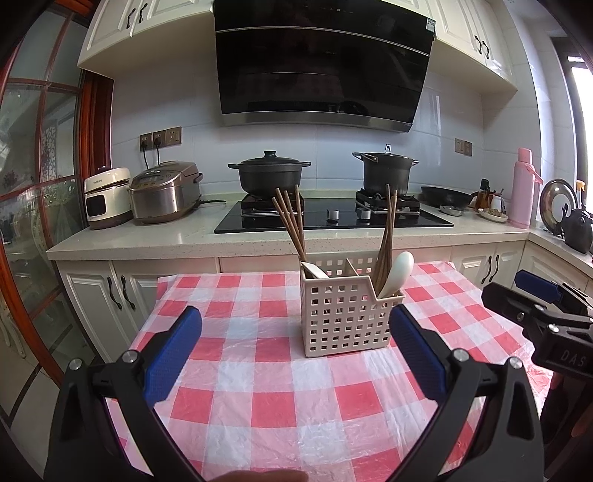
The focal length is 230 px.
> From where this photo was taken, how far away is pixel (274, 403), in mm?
249
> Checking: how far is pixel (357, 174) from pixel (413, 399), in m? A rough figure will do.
1.06
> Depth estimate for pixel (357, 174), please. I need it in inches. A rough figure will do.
44
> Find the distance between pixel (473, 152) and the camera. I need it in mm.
1091
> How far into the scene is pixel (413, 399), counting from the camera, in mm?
231
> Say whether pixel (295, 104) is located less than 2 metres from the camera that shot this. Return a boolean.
true
